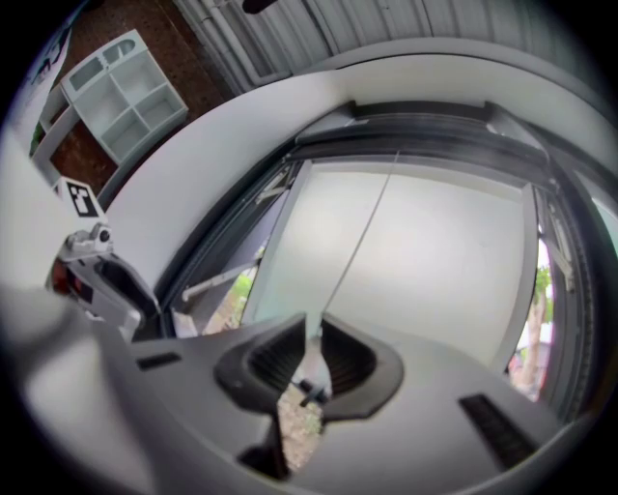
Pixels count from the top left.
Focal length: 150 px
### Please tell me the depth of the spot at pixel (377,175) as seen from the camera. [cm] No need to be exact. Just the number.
43

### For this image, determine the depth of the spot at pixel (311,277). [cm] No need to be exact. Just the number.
46

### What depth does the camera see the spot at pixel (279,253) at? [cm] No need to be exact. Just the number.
57

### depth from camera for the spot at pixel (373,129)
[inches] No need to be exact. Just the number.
14

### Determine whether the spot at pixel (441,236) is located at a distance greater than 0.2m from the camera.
Yep

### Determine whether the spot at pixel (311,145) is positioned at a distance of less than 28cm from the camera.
Nope

